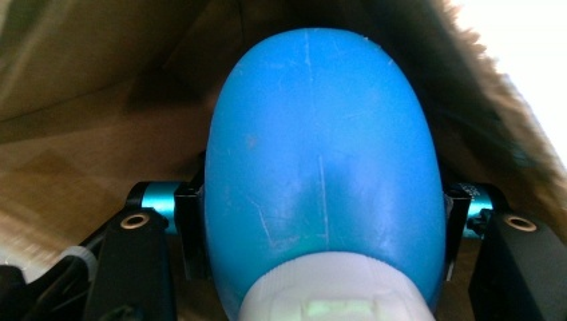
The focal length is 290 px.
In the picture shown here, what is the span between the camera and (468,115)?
0.072 meters

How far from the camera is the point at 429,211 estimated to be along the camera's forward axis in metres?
0.074

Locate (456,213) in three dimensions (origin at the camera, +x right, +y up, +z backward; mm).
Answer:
(50, -15, -83)

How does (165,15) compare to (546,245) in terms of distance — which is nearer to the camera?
(546,245)

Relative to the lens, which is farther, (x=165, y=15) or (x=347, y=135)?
(x=165, y=15)

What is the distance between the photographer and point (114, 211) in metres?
0.075

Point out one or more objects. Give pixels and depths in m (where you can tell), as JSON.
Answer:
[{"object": "blue bottle", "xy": [321, 174], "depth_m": 0.068}, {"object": "white cap", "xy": [330, 294]}]

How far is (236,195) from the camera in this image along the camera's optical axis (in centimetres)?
7.3

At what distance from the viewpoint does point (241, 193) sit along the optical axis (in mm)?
72

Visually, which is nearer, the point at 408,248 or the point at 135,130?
the point at 408,248

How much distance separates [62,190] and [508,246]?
0.113 meters

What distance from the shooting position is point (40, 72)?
77mm

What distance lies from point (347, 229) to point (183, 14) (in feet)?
0.495

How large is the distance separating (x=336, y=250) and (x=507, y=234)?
0.136 feet

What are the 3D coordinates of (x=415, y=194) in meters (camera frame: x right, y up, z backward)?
(0.033, -0.008, -0.072)

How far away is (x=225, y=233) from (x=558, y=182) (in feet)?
0.251

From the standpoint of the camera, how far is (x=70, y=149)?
0.090m

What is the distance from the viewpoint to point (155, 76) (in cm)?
18.0
